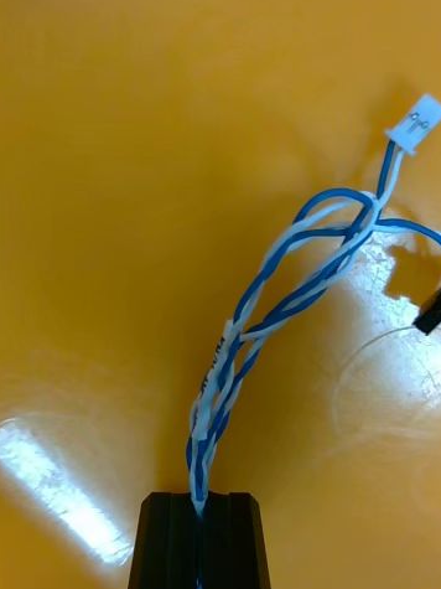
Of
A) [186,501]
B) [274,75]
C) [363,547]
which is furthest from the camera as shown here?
[363,547]

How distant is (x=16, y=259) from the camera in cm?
8.8

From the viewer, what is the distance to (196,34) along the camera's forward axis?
0.250 ft

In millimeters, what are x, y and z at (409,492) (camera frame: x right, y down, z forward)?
(43, 45, 114)

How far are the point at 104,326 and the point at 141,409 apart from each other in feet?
0.066

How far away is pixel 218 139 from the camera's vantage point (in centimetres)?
8.2

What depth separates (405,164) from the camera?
8.6cm

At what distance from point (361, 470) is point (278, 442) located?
21 millimetres

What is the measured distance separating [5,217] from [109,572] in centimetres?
8.8

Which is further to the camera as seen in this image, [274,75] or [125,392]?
[125,392]

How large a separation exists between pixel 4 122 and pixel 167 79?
28mm

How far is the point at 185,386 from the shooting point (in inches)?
3.95

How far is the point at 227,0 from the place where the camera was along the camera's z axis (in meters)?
0.074

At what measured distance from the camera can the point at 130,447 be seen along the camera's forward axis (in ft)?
0.345

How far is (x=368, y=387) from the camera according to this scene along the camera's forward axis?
0.338 feet

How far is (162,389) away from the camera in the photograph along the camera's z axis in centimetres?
10.0

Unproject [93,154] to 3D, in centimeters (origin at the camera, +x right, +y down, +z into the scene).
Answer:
(-2.2, -2.4, 8.2)

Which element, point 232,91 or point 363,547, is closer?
point 232,91

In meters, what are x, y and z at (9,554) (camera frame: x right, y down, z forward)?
(-0.050, 0.061, 0.115)

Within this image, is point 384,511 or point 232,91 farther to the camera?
point 384,511

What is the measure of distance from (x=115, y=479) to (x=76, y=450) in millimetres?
11

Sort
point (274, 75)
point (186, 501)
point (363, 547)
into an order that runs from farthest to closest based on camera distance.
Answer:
point (363, 547) > point (186, 501) > point (274, 75)
